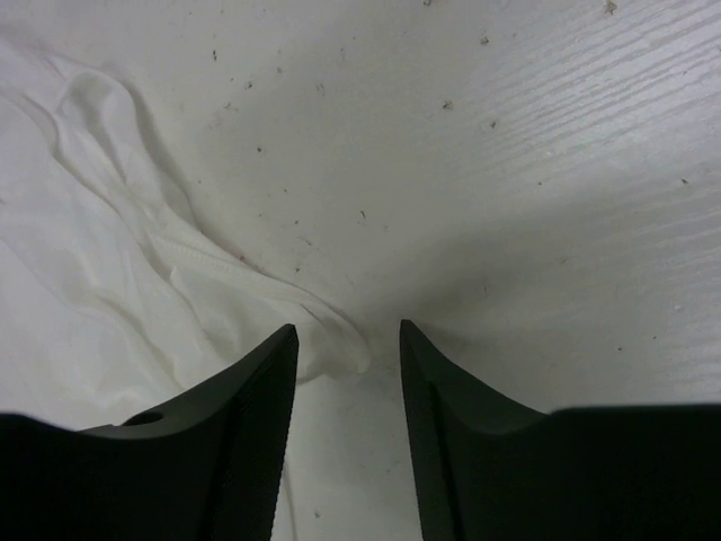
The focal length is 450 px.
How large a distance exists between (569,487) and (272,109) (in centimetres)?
15.6

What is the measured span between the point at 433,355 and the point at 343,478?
0.094 meters

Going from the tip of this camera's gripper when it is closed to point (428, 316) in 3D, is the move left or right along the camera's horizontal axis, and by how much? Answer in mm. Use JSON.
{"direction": "right", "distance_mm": 27}

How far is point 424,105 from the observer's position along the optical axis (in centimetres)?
13.5

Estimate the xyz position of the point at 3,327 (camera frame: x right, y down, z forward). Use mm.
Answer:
(-233, 34, 284)

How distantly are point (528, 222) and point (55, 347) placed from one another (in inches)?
10.68

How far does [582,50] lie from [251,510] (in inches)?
5.23

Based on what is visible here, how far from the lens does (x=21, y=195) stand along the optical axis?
0.245 meters

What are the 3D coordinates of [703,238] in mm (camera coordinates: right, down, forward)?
(85, -9, 109)

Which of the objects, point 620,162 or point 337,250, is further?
point 337,250

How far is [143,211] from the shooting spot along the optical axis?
20.1 cm

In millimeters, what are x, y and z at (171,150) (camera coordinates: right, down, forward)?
(-80, -52, 186)

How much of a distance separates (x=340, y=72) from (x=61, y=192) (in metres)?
0.172

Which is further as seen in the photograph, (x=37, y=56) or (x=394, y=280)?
(x=37, y=56)

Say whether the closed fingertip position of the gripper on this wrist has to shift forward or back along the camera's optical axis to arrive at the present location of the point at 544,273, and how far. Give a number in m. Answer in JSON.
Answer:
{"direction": "back", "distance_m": 0.021}

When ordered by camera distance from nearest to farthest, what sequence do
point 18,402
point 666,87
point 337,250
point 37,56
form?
point 666,87 → point 337,250 → point 37,56 → point 18,402

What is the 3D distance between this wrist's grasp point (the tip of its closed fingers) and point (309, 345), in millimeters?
29

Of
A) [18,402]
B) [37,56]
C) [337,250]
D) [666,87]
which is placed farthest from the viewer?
[18,402]

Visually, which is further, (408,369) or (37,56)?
(37,56)

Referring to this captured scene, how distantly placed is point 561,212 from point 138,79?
0.177 metres

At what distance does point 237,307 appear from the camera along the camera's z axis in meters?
0.184

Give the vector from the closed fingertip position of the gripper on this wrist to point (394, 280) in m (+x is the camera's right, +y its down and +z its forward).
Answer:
(0.016, -0.017, 0.001)

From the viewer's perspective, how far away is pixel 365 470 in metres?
0.172

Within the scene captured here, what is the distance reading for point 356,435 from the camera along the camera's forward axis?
17.0 centimetres

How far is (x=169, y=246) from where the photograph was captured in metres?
0.197

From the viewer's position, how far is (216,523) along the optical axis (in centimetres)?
7.0

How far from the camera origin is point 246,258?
179 millimetres
